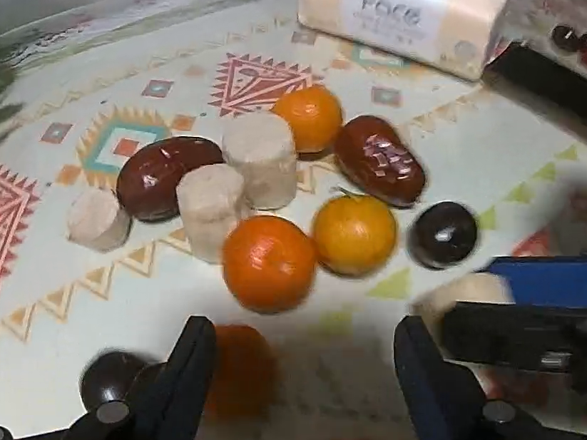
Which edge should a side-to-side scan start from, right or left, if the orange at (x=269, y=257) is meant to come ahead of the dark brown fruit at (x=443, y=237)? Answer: left
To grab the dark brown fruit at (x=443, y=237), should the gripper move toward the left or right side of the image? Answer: right
